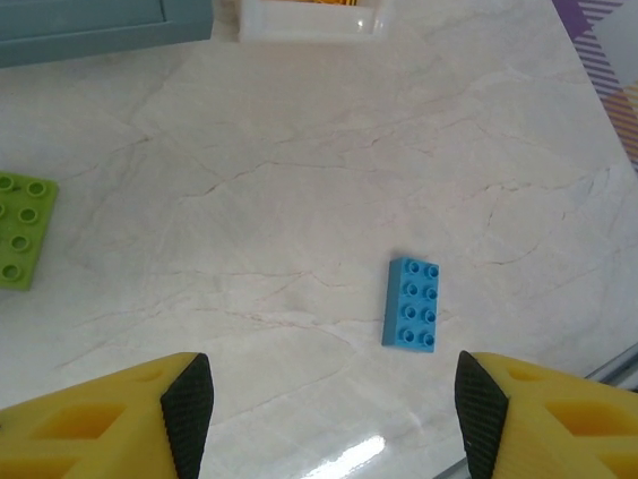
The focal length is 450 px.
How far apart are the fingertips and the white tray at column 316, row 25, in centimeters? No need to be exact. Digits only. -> 29
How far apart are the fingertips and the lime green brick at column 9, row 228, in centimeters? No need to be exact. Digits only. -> 24
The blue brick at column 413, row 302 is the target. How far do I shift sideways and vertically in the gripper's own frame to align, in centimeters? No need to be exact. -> 6 to the right, then 12 down
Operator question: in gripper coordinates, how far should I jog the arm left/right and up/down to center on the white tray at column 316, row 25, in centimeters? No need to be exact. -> 1 to the left, then 5 up
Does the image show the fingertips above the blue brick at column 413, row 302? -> no
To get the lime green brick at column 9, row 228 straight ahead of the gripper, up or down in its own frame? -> down
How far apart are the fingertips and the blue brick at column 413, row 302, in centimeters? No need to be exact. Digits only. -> 23
